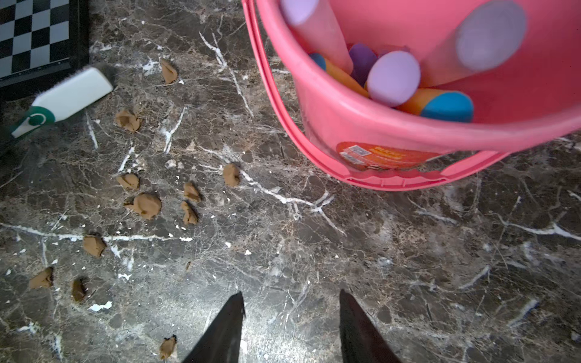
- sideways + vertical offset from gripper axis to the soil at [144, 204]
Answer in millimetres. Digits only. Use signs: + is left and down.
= 190, 51
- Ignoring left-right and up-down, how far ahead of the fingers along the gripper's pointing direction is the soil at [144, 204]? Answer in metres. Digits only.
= 0.165
